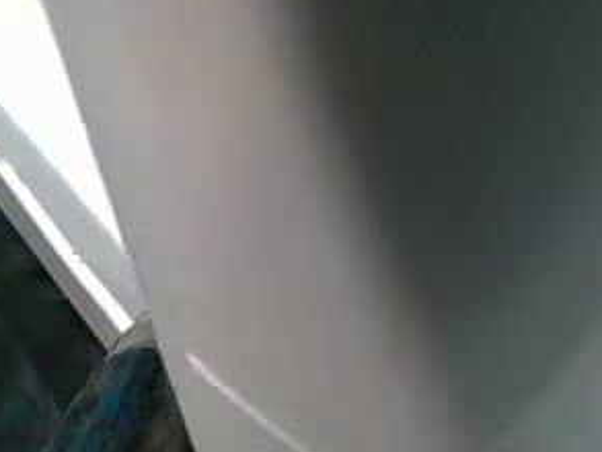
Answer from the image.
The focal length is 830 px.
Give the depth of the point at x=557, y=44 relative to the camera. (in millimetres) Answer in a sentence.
The picture puts the point at x=557, y=44 at a depth of 42 millimetres.
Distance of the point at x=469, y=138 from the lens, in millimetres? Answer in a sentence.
From the lens, the point at x=469, y=138 is about 45 millimetres away.
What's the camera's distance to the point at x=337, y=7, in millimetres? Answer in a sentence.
The camera is separated from the point at x=337, y=7 by 42 millimetres.
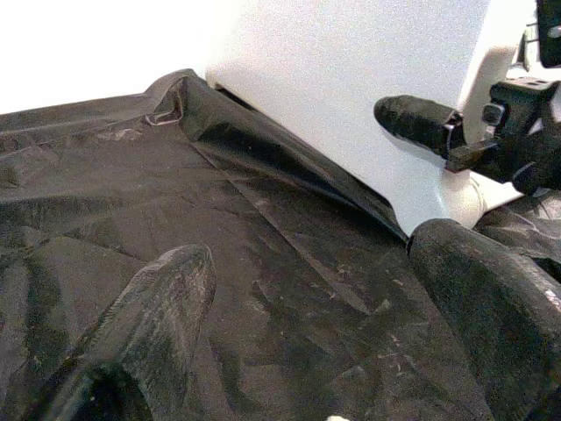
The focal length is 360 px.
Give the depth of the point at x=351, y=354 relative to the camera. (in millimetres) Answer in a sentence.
The picture puts the point at x=351, y=354 at a depth of 193 millimetres.
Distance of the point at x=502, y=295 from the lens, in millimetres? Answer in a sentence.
From the lens, the point at x=502, y=295 is about 66 millimetres away.
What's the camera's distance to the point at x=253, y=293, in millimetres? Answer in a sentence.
The camera is separated from the point at x=253, y=293 by 225 millimetres.
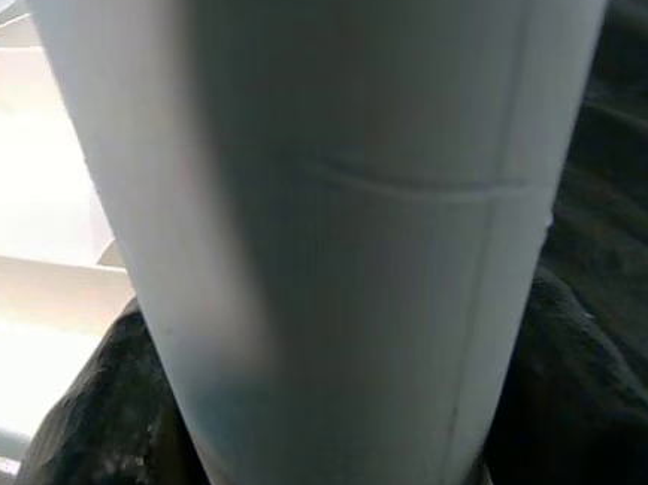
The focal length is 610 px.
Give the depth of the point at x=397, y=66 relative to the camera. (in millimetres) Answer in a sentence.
The picture puts the point at x=397, y=66 at a depth of 43 millimetres.
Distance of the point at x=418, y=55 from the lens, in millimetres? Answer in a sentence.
From the lens, the point at x=418, y=55 is about 43 millimetres away.
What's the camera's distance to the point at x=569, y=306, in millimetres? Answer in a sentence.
The camera is separated from the point at x=569, y=306 by 71 millimetres.
